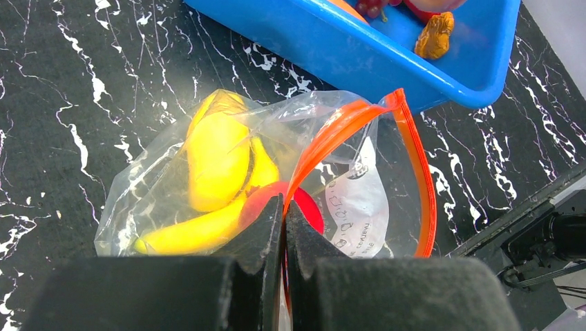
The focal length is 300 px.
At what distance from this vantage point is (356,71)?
0.328 m

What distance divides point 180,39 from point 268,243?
33.8 centimetres

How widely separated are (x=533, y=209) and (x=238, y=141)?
441 mm

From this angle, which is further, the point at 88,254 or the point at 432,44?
the point at 432,44

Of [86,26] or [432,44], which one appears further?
[432,44]

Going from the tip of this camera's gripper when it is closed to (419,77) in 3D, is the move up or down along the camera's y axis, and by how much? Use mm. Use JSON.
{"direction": "up", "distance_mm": 104}

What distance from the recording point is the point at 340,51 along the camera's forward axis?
0.305 m

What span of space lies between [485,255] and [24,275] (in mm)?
510

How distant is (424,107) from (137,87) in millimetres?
318

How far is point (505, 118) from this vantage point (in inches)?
18.19

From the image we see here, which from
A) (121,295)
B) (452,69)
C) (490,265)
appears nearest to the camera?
(121,295)

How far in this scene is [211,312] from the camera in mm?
34

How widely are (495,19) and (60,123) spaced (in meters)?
0.481

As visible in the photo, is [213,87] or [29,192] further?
[213,87]

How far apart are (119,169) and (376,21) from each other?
0.395m

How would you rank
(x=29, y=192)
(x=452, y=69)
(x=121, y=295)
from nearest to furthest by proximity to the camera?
(x=121, y=295) → (x=29, y=192) → (x=452, y=69)

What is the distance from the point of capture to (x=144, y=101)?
0.323 meters

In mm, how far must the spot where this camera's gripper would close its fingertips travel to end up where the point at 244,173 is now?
149

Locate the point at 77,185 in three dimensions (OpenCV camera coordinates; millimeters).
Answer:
(-204, 16, 287)

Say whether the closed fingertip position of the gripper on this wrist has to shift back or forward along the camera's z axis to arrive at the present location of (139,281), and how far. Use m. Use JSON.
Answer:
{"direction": "back", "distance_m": 0.118}

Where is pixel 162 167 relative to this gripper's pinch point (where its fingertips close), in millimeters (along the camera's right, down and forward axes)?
(-126, -19, 156)

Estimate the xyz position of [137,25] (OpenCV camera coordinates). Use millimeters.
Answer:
(-173, -166, 342)

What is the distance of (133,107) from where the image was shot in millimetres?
319

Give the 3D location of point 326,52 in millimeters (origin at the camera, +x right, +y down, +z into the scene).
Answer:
(42, -124, 318)

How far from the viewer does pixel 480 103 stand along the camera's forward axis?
27.9 cm

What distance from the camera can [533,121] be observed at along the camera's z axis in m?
0.478

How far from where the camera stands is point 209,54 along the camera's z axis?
35.7 centimetres
